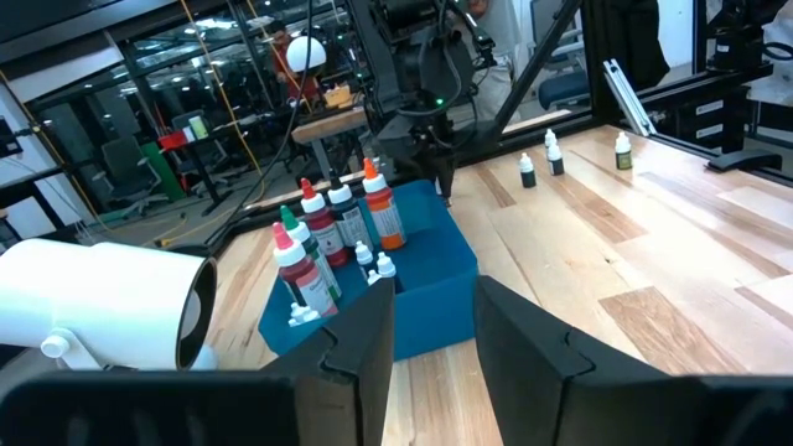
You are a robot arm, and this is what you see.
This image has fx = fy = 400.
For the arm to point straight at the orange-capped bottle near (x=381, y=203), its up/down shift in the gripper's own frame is 8.3 centimeters down.
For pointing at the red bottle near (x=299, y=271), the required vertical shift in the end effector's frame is down.
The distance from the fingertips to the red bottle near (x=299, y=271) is 28.3 centimeters.
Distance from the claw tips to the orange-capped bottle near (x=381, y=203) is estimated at 37.7 centimeters.
